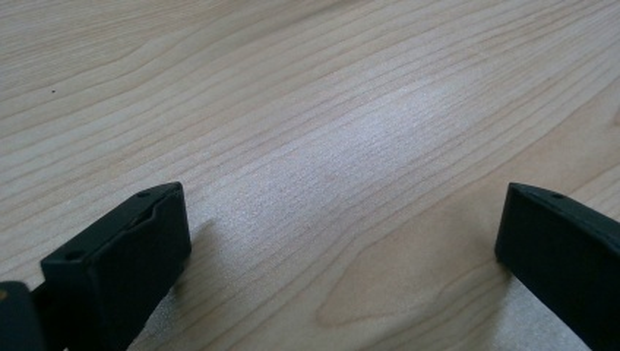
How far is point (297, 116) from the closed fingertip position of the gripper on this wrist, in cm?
3.3

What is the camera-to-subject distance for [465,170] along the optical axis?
0.108 m

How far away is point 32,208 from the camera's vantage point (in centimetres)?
10.2

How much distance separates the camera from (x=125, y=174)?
10.8 cm

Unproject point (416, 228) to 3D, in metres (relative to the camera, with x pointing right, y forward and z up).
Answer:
(0.033, 0.099, -0.017)

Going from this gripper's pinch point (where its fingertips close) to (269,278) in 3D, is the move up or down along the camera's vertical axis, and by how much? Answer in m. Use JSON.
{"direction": "down", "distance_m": 0.023}

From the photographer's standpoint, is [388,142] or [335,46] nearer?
[388,142]

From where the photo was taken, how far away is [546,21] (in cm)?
14.2

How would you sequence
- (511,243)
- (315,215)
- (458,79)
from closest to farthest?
(511,243) → (315,215) → (458,79)

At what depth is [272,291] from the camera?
9.1 centimetres

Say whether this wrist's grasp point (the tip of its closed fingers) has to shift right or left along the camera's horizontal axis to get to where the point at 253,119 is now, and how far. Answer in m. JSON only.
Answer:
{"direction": "left", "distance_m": 0.031}

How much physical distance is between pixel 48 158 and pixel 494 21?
0.620 ft

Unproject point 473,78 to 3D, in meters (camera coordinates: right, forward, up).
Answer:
(0.065, 0.127, 0.039)

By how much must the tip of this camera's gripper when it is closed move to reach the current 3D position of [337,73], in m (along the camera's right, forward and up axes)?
(0.001, 0.014, 0.049)

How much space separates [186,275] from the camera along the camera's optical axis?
0.093m

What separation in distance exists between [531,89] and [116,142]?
6.26 inches

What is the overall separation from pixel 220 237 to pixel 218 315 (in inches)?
0.88

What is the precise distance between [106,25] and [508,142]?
174 mm

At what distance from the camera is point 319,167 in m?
0.109

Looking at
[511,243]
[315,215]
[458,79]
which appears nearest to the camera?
[511,243]

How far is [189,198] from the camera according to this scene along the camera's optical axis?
0.104 m

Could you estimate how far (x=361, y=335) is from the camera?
0.282ft

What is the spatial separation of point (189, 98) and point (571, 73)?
0.153m

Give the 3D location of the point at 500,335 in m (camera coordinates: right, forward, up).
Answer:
(0.052, 0.086, -0.044)

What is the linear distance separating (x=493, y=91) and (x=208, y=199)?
0.376 ft

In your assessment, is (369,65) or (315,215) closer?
(315,215)

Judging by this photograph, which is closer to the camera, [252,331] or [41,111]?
[252,331]
